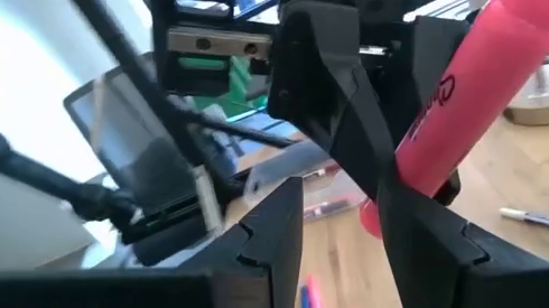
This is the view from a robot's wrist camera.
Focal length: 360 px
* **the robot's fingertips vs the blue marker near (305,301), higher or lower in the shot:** higher
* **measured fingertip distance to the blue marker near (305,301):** 42.3 cm
